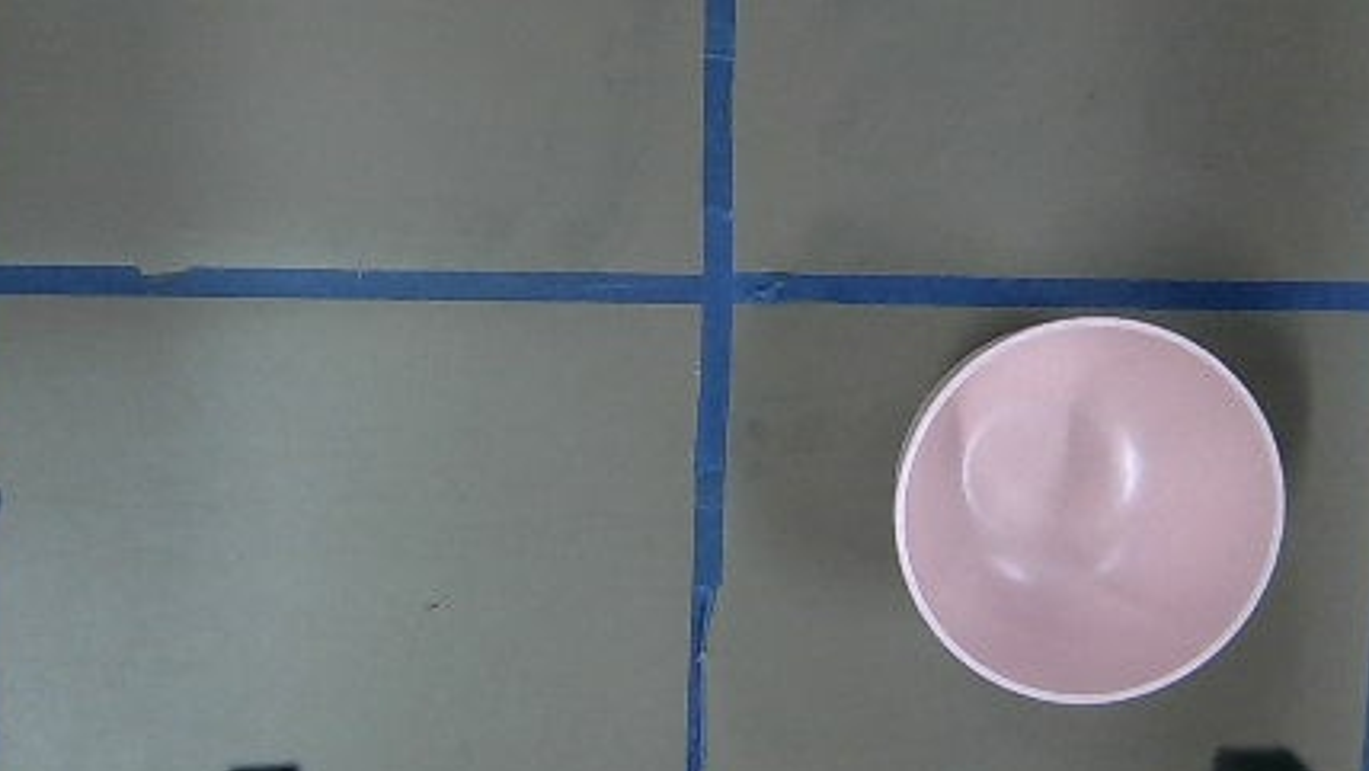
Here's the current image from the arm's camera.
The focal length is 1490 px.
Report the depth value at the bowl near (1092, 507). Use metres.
approx. 0.500 m
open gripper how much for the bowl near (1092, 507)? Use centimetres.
approx. 11.8 cm
